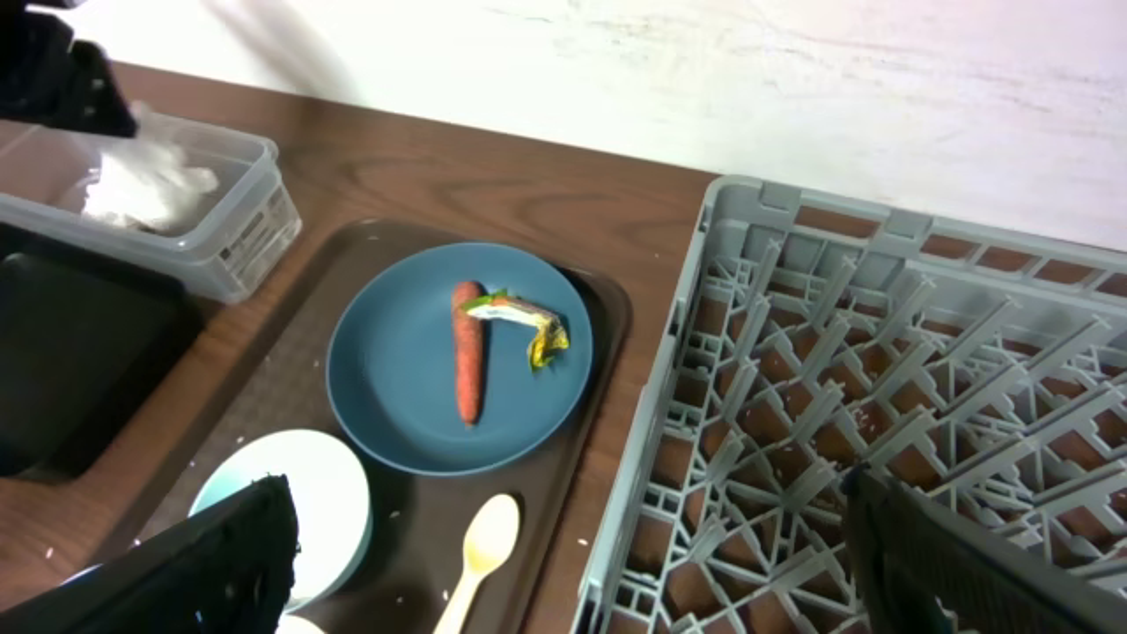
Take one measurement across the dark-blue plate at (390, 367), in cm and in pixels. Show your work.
Actual span ~ 20.3 cm
Edges: (328, 359), (590, 359)
Span in the image = 590 - 328 = 262 px
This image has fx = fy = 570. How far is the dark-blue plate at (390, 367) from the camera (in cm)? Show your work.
Depth = focal length * actual span / span in the image = 570 * 20.3 / 262 = 44.2 cm
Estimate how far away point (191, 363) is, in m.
0.493
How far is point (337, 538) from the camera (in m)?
0.397
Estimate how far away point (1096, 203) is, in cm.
49.2
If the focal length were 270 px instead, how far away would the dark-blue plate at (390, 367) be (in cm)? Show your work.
Depth = focal length * actual span / span in the image = 270 * 20.3 / 262 = 20.9 cm
